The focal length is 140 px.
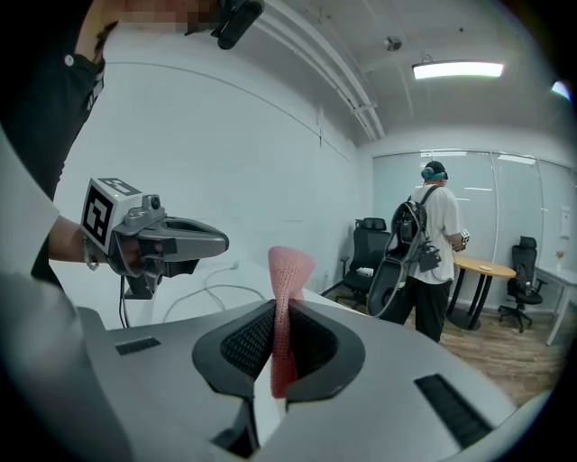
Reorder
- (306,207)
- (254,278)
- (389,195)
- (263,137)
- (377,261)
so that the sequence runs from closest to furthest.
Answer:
(254,278) → (263,137) → (306,207) → (377,261) → (389,195)

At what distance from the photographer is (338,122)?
1.857 metres

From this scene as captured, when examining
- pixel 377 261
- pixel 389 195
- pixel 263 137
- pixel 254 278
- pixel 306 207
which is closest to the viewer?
pixel 254 278

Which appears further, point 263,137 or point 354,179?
point 354,179

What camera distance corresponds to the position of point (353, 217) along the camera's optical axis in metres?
2.312

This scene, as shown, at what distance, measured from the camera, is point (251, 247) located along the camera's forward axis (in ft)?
3.260

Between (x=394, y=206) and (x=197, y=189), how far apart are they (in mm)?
2818

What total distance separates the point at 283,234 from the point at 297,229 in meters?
0.193

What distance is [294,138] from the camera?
1218 mm

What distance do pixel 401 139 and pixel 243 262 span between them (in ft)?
10.496

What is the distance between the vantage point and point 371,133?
1.925m

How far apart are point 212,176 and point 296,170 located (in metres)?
0.788

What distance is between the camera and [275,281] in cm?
11.0

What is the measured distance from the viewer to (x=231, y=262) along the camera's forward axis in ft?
2.898

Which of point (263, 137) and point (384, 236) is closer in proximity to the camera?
point (263, 137)

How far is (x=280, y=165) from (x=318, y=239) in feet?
3.027

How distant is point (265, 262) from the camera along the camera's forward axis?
42.81 inches

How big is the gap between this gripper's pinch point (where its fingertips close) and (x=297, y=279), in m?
0.021

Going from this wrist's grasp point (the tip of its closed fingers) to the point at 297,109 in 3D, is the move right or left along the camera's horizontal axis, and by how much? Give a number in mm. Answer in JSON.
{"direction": "right", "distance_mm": 127}

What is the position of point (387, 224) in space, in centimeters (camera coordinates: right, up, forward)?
(183.7, 15.2, 218.3)

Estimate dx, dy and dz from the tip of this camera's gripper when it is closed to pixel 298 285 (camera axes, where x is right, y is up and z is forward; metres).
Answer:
(0.017, 0.008, 0.004)

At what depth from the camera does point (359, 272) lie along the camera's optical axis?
5.519ft

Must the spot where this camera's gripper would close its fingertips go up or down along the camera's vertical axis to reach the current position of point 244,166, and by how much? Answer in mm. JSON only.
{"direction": "up", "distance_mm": 532}

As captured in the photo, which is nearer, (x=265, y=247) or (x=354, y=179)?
(x=265, y=247)

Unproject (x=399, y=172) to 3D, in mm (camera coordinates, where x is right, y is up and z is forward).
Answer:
(2027, 1076, 1932)

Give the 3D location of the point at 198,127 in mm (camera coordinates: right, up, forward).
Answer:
(-569, 674, 656)

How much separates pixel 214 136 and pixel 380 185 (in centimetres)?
270.5
